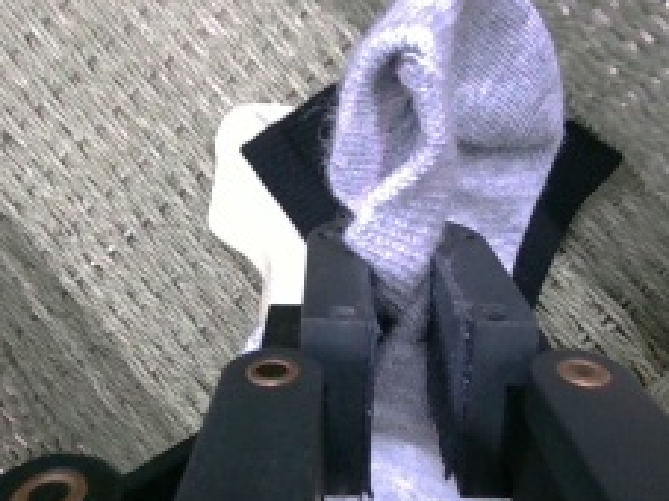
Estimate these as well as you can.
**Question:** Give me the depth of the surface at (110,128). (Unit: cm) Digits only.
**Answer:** 27.6

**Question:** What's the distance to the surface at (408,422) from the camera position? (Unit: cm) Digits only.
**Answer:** 10.7

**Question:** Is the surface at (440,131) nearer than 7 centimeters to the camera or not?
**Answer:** No.

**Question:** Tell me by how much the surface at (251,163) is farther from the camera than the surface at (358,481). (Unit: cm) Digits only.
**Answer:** 15.3

